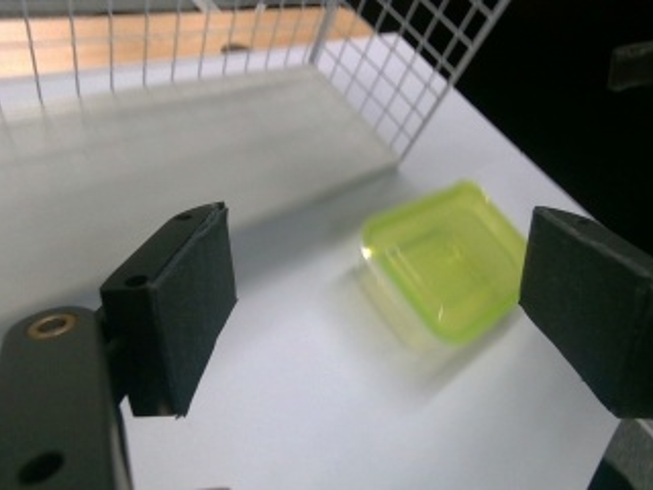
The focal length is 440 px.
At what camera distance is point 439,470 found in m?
0.284

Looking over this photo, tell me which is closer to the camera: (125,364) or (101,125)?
(125,364)

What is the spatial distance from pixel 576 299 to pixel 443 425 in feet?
0.809

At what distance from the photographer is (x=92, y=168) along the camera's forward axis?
12.19 inches

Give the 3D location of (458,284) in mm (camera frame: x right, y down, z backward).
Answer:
(101, 30, -334)

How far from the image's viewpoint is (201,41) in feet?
1.476

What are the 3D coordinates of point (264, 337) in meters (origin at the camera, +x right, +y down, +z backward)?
(-0.041, 0.062, -0.298)

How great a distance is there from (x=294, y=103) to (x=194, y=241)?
1.209 feet

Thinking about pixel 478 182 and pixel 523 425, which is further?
pixel 478 182

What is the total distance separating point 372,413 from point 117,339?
0.245m

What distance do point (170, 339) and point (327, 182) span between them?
1.037 feet

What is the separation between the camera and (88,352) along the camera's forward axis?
2.60 inches

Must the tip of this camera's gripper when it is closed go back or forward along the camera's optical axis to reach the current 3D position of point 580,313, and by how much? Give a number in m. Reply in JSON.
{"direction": "back", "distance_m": 0.020}

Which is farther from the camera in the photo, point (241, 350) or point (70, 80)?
point (70, 80)

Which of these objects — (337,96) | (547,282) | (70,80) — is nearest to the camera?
(547,282)

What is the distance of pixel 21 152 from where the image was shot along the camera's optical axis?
298mm

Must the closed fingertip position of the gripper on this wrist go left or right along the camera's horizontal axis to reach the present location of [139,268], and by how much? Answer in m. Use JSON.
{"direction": "left", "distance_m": 0.043}

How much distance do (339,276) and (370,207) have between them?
8.9 cm

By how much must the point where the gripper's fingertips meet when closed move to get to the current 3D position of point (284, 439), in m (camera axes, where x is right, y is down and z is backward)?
(-0.035, 0.120, -0.156)

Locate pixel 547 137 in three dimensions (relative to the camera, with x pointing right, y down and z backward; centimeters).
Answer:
(39.4, -19.1, -76.6)

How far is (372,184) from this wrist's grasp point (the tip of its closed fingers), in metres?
0.323

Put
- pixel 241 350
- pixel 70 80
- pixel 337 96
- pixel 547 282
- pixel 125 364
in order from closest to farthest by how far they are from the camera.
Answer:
pixel 125 364
pixel 547 282
pixel 241 350
pixel 70 80
pixel 337 96

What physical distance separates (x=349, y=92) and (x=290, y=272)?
262 mm

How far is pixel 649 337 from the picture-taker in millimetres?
72

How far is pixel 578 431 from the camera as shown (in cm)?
34.1

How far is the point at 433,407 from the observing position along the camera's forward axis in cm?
31.0

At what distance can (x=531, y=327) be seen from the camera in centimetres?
38.8
